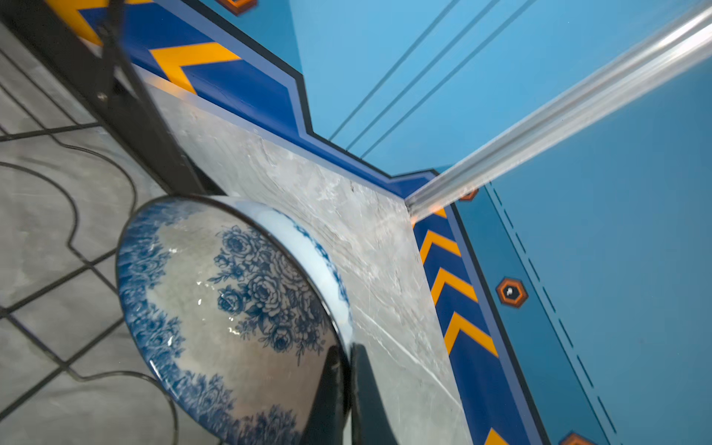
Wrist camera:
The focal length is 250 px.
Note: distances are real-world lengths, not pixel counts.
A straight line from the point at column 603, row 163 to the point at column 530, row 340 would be 27.1 centimetres long.
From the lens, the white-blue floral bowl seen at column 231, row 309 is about 14.3 centimetres away.
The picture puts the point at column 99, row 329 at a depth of 15.7 centimetres.
